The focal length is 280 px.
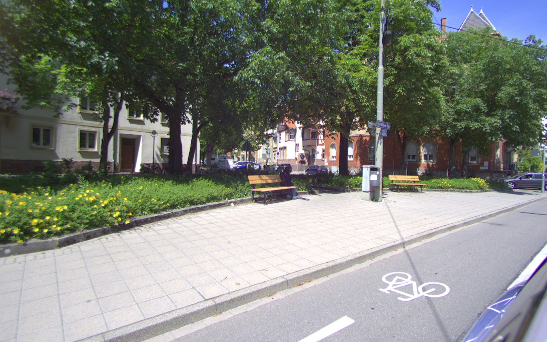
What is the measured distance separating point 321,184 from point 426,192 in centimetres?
532

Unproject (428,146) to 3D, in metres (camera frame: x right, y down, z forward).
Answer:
(19.83, -2.52, 35.46)

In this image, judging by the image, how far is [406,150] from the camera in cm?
3568

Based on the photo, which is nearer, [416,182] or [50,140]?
[416,182]

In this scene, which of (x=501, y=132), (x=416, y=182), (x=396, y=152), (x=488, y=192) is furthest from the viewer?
(x=396, y=152)

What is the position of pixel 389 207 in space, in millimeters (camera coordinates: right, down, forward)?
(3904, 1255, 9189)

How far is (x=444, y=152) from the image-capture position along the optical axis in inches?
1371

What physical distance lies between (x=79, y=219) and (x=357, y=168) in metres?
34.7

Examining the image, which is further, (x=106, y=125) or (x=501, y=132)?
(x=106, y=125)

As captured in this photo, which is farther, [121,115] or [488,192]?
[121,115]

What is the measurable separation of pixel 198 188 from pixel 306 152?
168 feet

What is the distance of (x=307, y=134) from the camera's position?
5821 centimetres

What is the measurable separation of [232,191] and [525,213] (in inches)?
406

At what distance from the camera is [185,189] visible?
7.58 metres

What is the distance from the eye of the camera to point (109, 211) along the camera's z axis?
17.1ft

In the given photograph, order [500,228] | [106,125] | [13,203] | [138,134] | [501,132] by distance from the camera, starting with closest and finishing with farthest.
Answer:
[13,203]
[500,228]
[501,132]
[106,125]
[138,134]

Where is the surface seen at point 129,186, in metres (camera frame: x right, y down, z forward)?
(-3.53, 0.45, 7.10)

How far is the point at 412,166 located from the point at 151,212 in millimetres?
36016

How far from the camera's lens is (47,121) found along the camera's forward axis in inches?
825

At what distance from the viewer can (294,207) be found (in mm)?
8231

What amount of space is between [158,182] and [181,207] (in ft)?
5.17

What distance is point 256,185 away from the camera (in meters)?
9.74

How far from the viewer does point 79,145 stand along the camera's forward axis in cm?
2279
